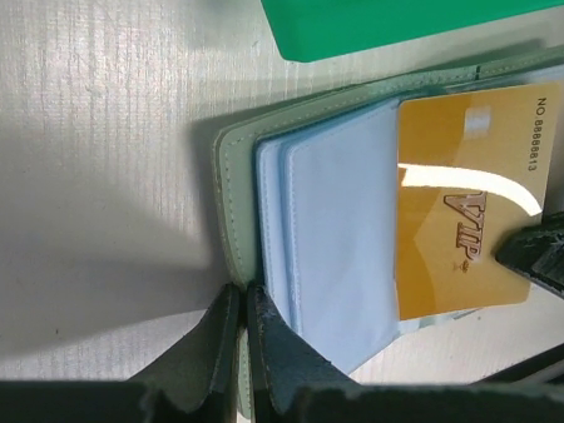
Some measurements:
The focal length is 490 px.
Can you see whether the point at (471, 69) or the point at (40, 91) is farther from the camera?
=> point at (471, 69)
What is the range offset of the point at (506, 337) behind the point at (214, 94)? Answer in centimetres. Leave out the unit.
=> 13.8
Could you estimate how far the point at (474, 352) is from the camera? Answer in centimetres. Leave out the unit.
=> 25.3
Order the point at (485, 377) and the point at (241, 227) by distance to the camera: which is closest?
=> point at (241, 227)
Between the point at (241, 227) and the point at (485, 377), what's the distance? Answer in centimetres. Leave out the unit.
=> 19.6
